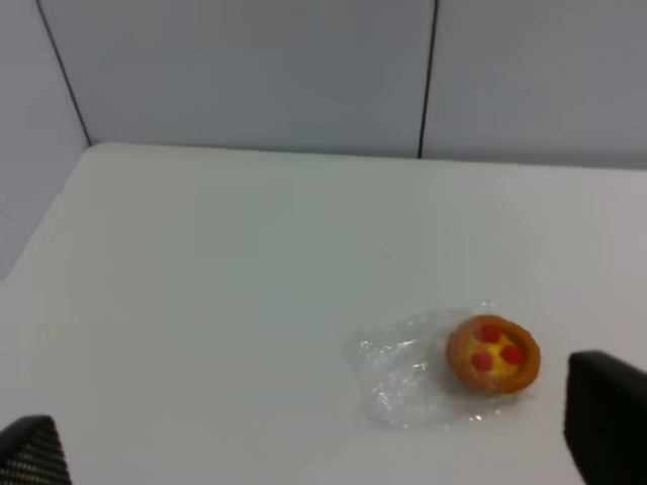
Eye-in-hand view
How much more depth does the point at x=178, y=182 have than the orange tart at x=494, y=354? 7.6 inches
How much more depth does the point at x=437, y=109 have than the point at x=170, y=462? 9.6 inches
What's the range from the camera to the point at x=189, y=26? 25.2 inches
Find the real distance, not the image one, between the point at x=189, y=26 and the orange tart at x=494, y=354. 17.3 inches
